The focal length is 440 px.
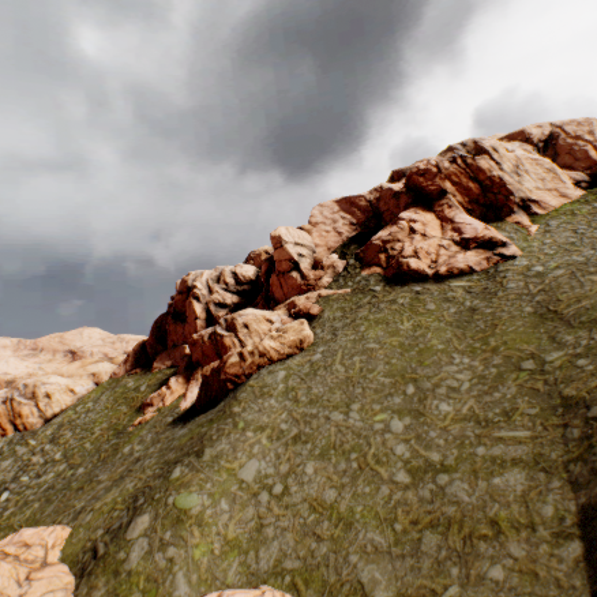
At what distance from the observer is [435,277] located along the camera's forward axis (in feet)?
136

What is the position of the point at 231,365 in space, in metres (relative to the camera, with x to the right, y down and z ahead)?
(-5.48, 5.36, 36.04)

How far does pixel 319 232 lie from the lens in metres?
56.4

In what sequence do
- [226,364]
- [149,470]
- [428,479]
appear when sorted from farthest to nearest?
[226,364], [149,470], [428,479]

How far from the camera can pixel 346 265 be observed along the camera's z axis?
4993 cm

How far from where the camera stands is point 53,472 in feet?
138

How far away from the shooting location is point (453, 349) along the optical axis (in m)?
31.1

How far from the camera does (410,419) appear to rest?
26.3 m

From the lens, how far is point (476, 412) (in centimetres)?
2485

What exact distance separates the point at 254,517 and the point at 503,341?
62.6 ft

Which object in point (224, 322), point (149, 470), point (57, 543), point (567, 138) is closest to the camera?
point (57, 543)

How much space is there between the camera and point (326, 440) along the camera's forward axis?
2685 cm

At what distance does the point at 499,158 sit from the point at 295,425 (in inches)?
1544

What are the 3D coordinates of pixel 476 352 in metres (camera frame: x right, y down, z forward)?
(12.00, 3.54, 29.96)

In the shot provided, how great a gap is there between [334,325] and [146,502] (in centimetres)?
2013

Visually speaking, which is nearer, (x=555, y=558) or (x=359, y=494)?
(x=555, y=558)

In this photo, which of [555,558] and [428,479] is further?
[428,479]

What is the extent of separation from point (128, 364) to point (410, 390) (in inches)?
1707

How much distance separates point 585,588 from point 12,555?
26794mm

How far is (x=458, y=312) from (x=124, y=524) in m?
27.0

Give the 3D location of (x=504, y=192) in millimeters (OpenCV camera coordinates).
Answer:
(22668, -11676, 47081)

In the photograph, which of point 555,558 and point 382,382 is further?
point 382,382

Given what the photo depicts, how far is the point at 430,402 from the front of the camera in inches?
1065
